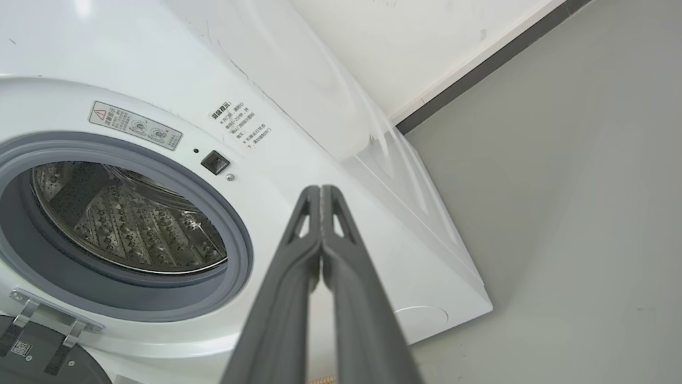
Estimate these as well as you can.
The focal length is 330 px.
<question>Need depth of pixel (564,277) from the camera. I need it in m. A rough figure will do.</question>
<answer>Approximately 0.51 meters.</answer>
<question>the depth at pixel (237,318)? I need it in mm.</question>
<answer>Approximately 518 millimeters.</answer>
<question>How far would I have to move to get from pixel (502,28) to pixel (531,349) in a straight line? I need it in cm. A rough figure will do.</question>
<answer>Approximately 74 centimeters.</answer>
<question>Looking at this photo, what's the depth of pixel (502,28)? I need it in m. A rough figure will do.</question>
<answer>Approximately 0.82 meters.</answer>
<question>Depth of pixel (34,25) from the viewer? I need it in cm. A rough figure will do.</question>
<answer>Approximately 22 centimeters.</answer>
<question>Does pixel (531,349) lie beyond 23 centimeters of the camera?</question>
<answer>Yes.</answer>
